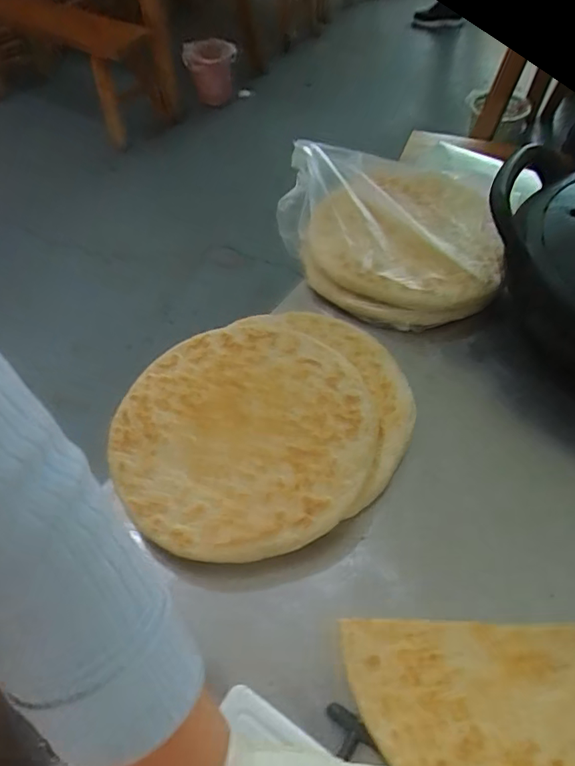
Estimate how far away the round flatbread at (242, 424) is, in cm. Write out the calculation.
Endpoints: (107, 440), (377, 440)
True size ≈ 26.5 cm
Apparent size = 377 - 107 = 270 px
Focal length ≈ 530 px
Depth = focal length · true size / apparent size = 530 · 26.5 / 270 = 52.0 cm
